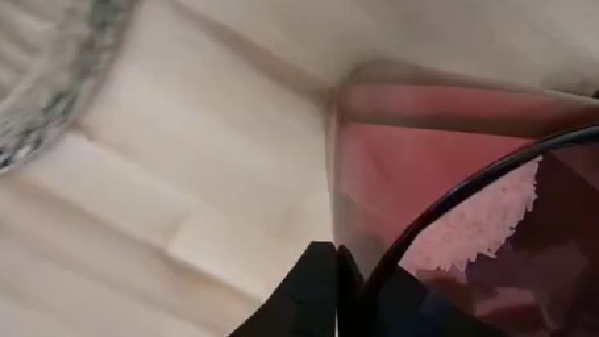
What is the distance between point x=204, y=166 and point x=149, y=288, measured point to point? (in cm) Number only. 9.9
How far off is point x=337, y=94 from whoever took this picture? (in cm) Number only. 23.1
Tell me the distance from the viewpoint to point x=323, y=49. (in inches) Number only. 8.7
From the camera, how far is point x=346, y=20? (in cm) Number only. 21.6
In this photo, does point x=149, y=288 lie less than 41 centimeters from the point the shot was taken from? Yep
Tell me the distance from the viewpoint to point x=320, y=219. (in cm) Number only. 26.1
